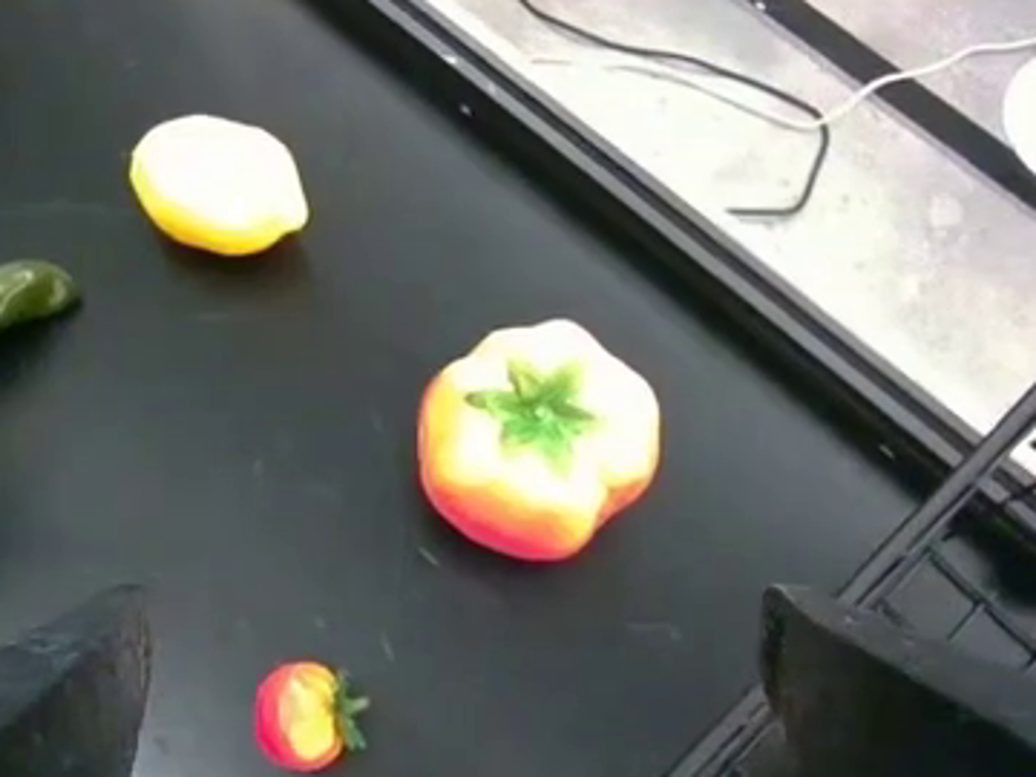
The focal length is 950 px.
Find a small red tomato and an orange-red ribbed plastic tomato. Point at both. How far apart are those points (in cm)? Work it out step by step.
Small red tomato: at (309, 709), depth ≈ 29.8 cm
Orange-red ribbed plastic tomato: at (539, 410), depth ≈ 30.0 cm
Gap in the image plane ≈ 12.0 cm
Depth gap = 30.0 - 29.8 = 0.2 cm
Straight-line distance = √(gap in the image plane² + depth gap²) = √(12.0² + 0.2²) = 12.0 cm
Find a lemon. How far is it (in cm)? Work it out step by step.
Pixel: (217, 185)
Edges: (133, 185), (300, 185)
Apparent span = 300 - 133 = 167 px
Physical span ≈ 6.5 cm
Distance = focal length · physical span / apparent span = 950 · 6.5 / 167 = 37.0 cm
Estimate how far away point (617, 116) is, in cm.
146.2
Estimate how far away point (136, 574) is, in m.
0.34
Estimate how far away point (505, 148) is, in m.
0.41
